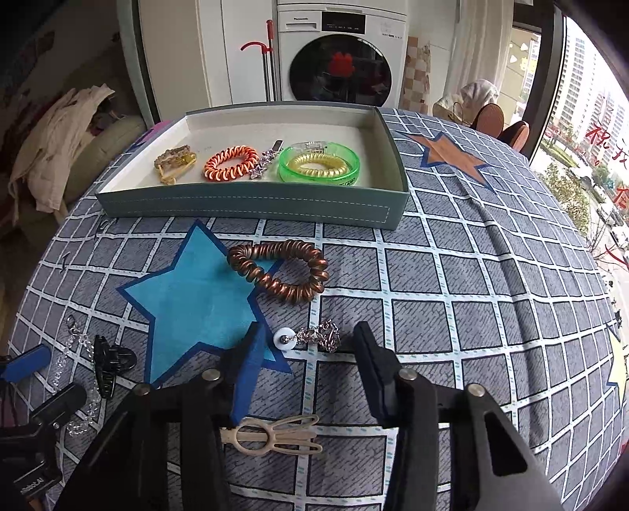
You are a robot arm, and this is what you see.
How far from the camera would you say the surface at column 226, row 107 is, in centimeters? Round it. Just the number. 28
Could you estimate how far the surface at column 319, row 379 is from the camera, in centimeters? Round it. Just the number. 11
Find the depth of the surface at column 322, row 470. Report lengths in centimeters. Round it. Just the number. 8
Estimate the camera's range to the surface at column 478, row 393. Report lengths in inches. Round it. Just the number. 2
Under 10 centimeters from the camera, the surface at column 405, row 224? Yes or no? No.
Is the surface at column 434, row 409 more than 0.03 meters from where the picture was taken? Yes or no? Yes.
